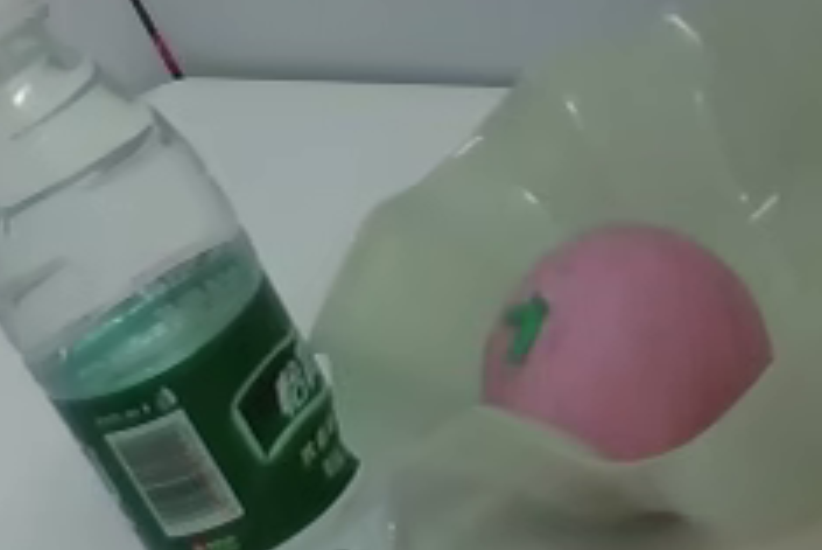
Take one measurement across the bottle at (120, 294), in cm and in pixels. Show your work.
Real size ≈ 5.7 cm
Opposite edges: (19, 351), (239, 229)
Size in the image = √((239 - 19)² + (351 - 229)²) = 252 px
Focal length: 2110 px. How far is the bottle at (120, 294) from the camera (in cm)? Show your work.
Distance from the camera = focal length · real size / size in the image = 2110 · 5.7 / 252 = 47.7 cm
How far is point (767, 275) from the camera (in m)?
0.542
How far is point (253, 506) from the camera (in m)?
0.488
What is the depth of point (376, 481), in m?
0.512
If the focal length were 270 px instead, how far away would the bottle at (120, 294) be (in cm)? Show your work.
Distance from the camera = focal length · real size / size in the image = 270 · 5.7 / 252 = 6.1 cm
